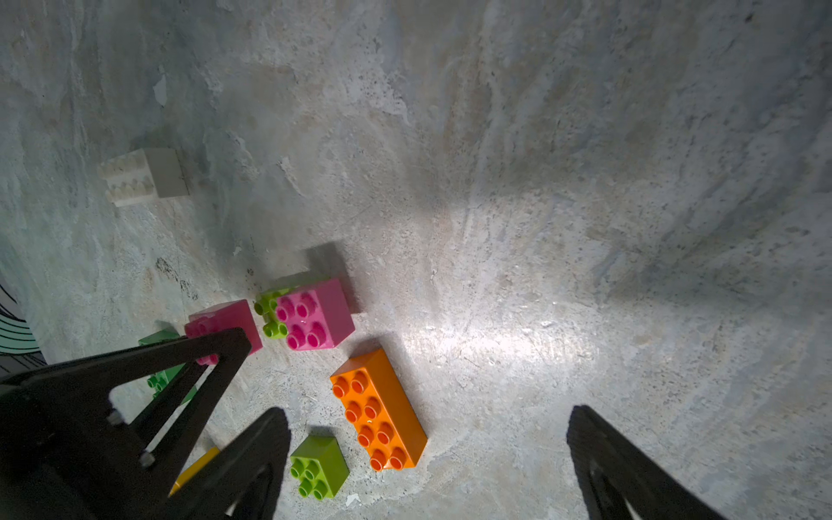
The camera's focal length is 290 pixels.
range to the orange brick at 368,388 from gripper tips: 85 mm
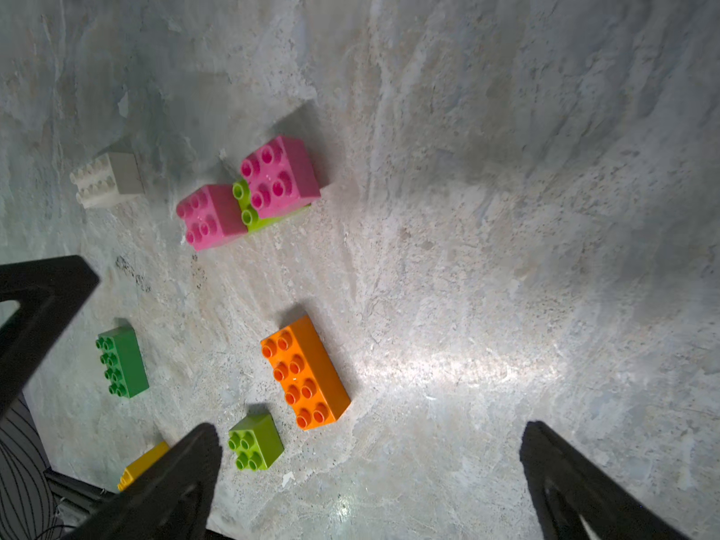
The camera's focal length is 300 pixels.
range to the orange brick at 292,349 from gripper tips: 111 mm
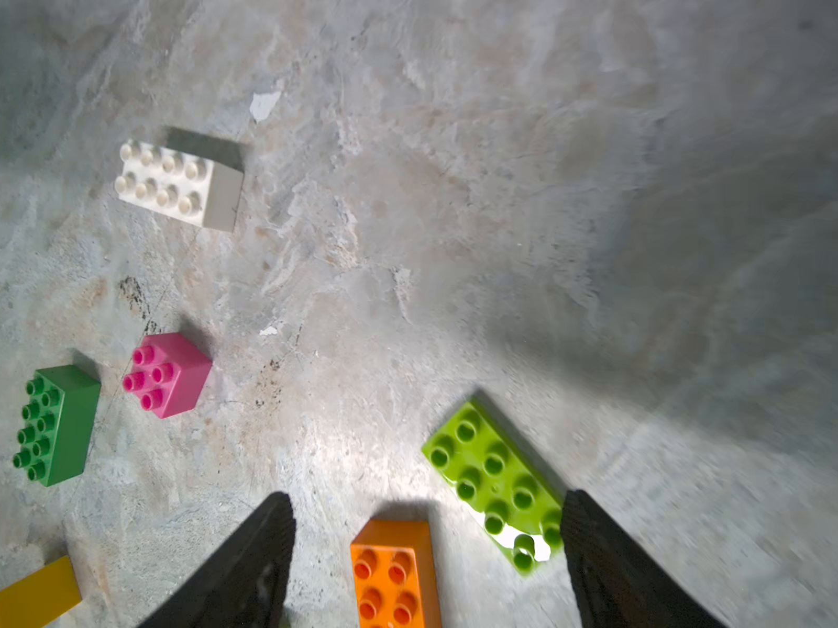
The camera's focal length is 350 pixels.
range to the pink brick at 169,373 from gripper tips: 170 mm
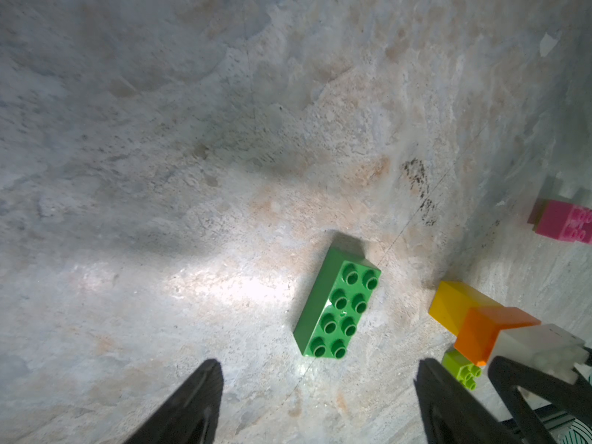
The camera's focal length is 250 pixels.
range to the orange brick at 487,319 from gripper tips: 137 mm
